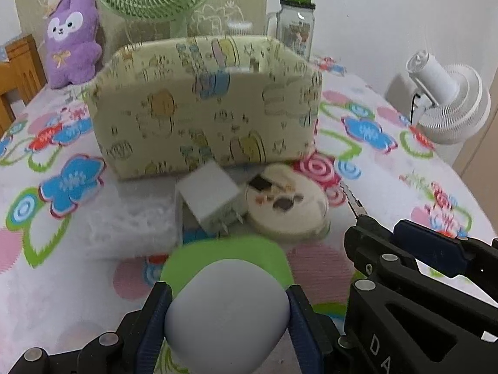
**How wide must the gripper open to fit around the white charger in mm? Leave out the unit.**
40

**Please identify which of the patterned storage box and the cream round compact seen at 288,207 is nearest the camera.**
patterned storage box

